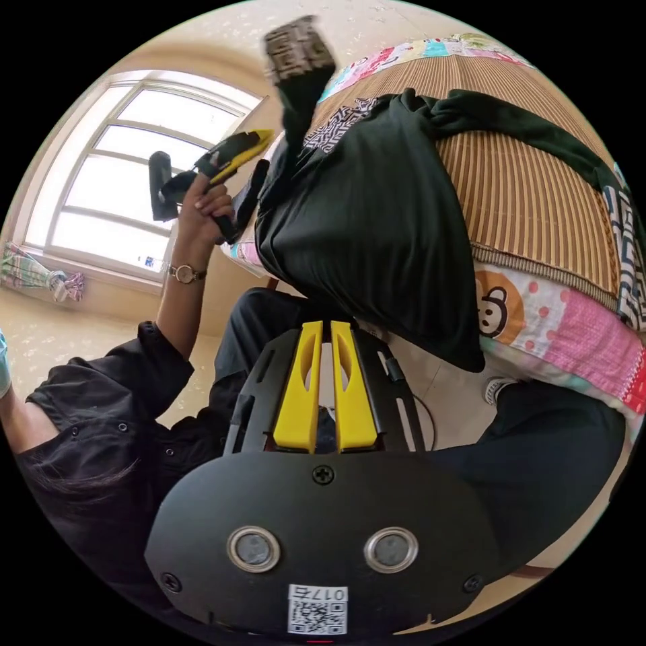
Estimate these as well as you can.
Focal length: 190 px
Which is farther out, point (416, 263) or point (306, 248)?
[1] point (416, 263)
[2] point (306, 248)
2

If you measured from the camera, would point (367, 224) or point (187, 443) be closer?
[1] point (187, 443)
[2] point (367, 224)
2

Give the depth of point (221, 385) relative to the camera.
[1] 397 mm
[2] 84 mm
[3] 183 mm
[4] 860 mm
1

